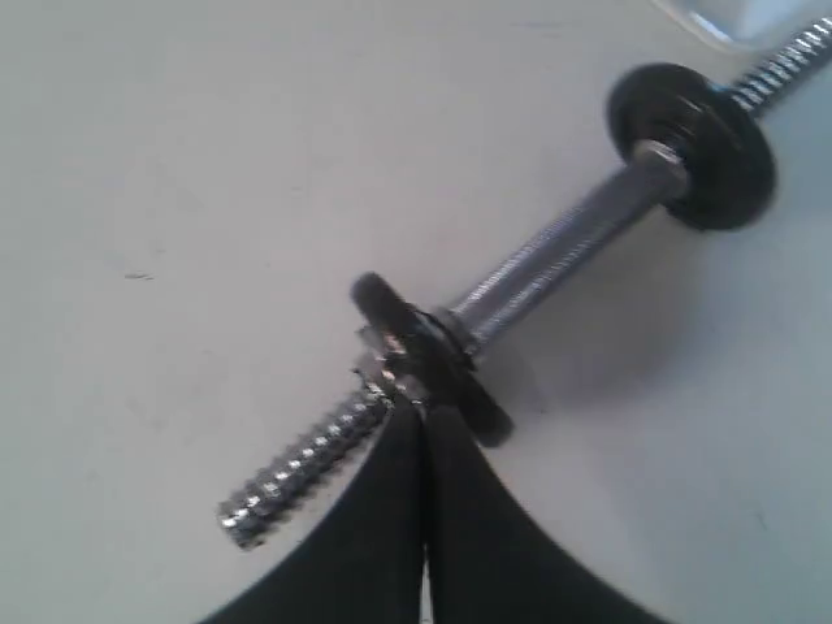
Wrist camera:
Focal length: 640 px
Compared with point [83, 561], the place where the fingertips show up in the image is higher.
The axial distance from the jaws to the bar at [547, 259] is 15.2 centimetres.
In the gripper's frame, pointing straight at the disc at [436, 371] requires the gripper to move down.
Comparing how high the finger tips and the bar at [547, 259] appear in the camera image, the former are lower.
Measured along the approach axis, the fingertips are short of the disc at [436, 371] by 9.7 centimetres.
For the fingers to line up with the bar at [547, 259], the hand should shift 5.4 centimetres to the right.
